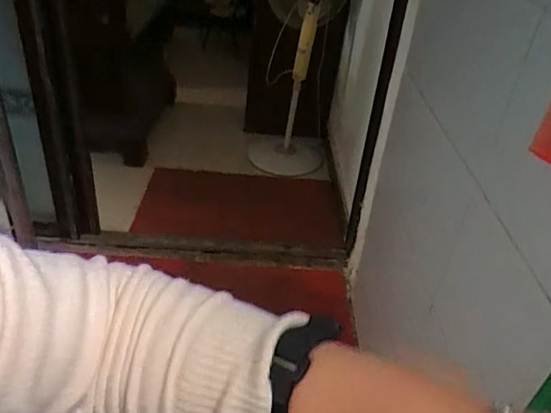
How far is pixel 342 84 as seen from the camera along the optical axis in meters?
2.863

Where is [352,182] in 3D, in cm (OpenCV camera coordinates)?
(37.3, -11.8, 237.0)

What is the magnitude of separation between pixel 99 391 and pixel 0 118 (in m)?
1.599

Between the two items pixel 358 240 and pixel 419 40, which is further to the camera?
pixel 358 240

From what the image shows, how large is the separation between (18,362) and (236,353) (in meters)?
0.101

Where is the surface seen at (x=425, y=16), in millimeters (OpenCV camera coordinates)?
(388, -494, 1255)

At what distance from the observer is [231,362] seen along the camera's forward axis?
247 mm

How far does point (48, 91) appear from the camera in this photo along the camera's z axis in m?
1.772

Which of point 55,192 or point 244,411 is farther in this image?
point 55,192

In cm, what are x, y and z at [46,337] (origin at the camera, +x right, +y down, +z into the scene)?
(-11.0, 6.3, 23.9)

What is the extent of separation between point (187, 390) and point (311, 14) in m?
2.367

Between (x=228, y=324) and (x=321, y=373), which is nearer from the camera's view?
(x=321, y=373)

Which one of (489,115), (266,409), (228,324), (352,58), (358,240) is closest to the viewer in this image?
(266,409)

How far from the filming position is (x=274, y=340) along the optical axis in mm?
250

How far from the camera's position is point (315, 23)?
7.984 feet

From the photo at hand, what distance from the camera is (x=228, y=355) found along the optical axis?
252mm

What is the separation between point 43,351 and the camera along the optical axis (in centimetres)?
23.7

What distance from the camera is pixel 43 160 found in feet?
6.084

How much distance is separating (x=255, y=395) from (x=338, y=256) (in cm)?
187.2

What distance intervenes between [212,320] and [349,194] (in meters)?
2.196

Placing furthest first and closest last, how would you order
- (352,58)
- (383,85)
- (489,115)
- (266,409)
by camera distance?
(352,58) > (383,85) > (489,115) > (266,409)

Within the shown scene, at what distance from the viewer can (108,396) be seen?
267 mm

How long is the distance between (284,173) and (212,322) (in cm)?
241.5
